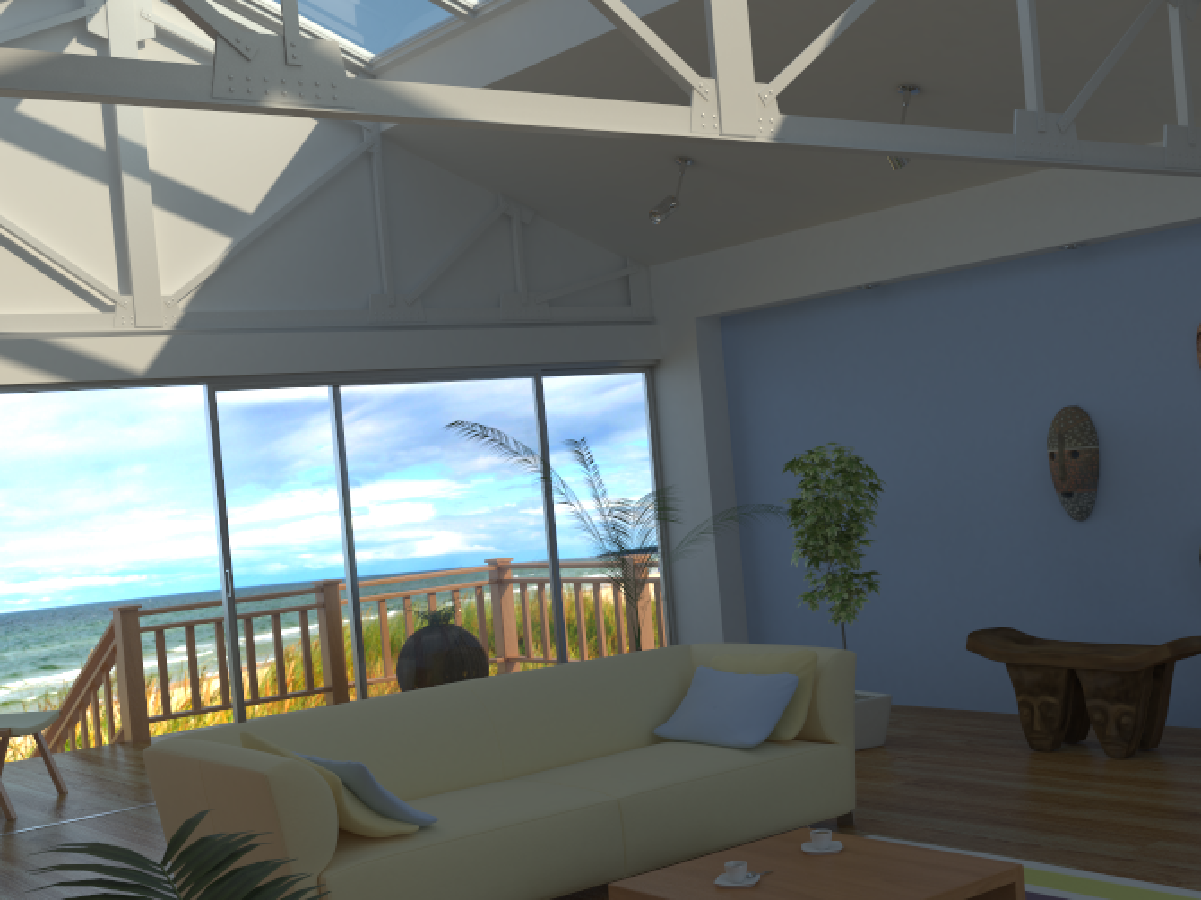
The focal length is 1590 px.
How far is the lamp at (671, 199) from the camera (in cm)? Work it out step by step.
Endpoints: (688, 156), (654, 225)
True span: about 38.3 cm
Span in the image = sqrt((688 - 654)^2 + (225 - 156)^2) = 77 px
Depth = focal length * true span / span in the image = 1590 * 38.3 / 77 = 790.9 cm
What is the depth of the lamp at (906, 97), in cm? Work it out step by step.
Endpoints: (909, 83), (896, 171)
True span: about 37.8 cm
Span in the image = sqrt((909 - 896)^2 + (171 - 83)^2) = 89 px
Depth = focal length * true span / span in the image = 1590 * 37.8 / 89 = 675.3 cm
